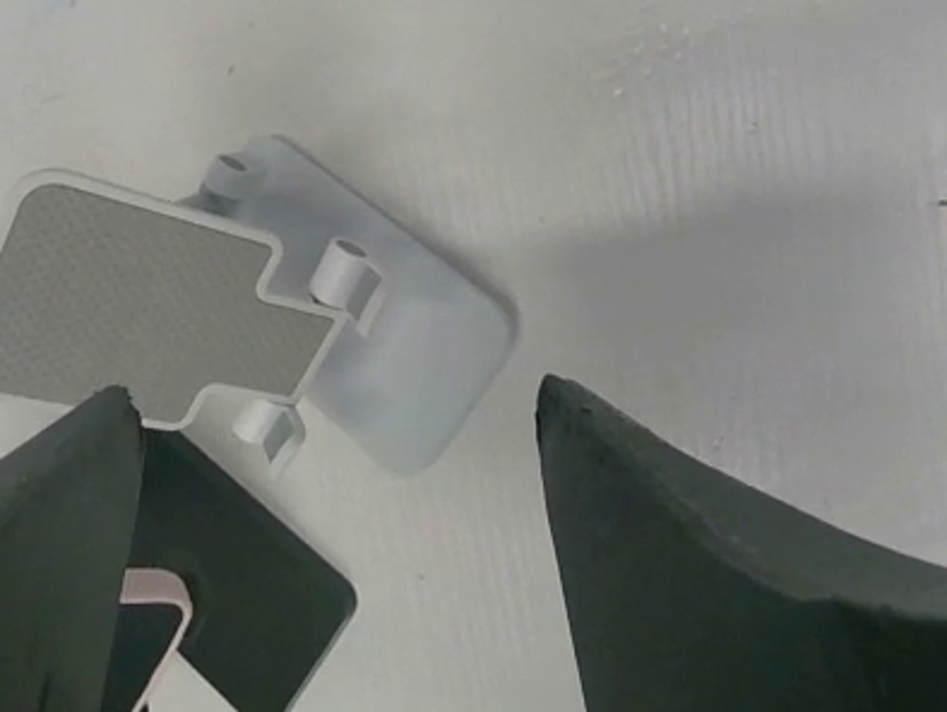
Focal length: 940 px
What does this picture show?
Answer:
Two dark gripper fingers reach over a pale surface where grey and white plastic pieces with rounded corners lie beside a dark, flat item with a pinkish edge.
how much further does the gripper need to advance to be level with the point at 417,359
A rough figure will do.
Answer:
9 centimetres.
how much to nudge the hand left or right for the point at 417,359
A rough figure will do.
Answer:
Right by 2 centimetres.
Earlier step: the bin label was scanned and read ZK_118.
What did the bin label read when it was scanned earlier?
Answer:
ZK_118
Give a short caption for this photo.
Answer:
Gripper above plastic parts on pale surface
